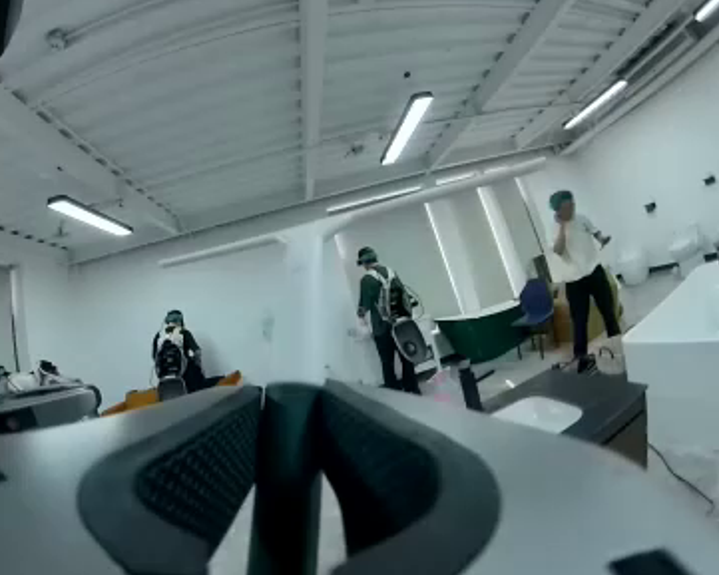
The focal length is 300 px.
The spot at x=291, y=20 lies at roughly 1.22 m from the camera.
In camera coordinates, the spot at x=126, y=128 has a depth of 1.46 m.
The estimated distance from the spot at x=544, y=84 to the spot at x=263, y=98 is 3.19 m.
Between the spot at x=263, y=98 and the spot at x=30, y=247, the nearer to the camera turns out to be the spot at x=263, y=98.
